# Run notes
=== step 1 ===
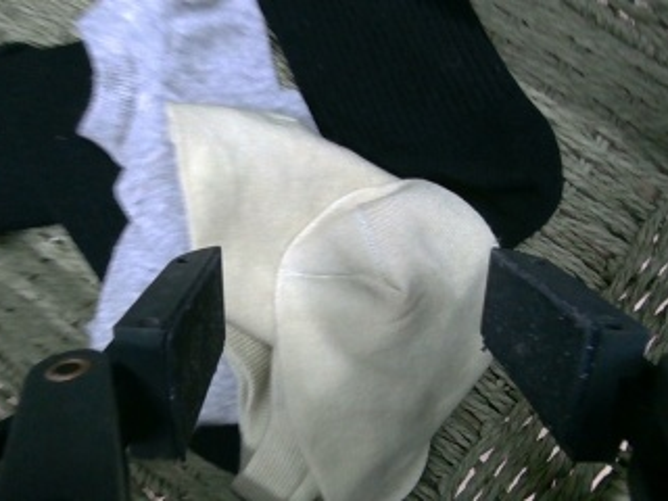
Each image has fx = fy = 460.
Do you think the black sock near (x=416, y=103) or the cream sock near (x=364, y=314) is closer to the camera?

cream sock

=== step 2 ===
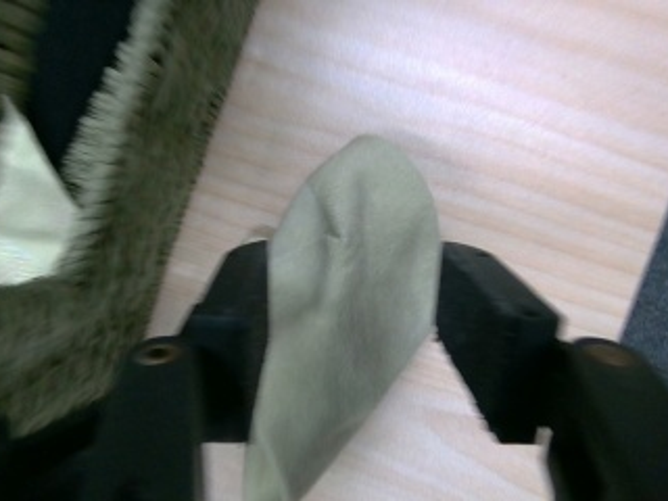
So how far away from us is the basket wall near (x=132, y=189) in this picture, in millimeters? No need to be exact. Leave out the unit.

114

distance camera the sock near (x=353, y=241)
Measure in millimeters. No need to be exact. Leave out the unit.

131

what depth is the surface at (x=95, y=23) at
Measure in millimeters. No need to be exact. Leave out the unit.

154

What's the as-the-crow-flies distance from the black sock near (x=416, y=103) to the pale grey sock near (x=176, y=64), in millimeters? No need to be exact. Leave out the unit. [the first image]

89

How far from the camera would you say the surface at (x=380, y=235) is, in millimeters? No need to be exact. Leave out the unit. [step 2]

131

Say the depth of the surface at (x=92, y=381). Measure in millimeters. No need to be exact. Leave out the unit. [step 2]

131

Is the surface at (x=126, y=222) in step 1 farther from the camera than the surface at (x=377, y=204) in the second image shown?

yep

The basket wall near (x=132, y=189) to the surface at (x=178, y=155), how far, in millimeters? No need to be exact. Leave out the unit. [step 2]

28

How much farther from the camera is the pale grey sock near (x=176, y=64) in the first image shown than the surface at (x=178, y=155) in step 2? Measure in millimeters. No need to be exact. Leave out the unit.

23

